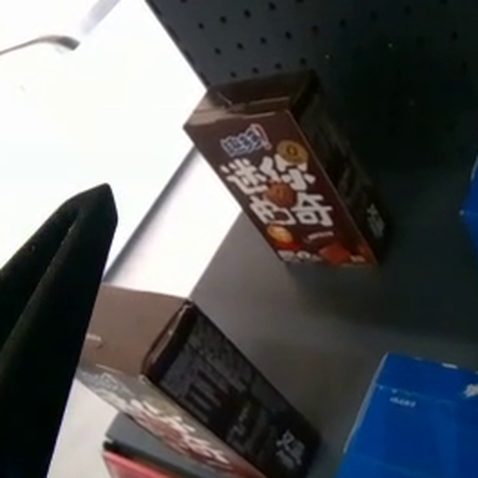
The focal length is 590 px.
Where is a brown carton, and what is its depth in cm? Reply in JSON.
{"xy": [259, 129], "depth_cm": 36.7}
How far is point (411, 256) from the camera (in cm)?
42.8
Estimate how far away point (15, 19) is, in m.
2.193
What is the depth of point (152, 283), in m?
1.765
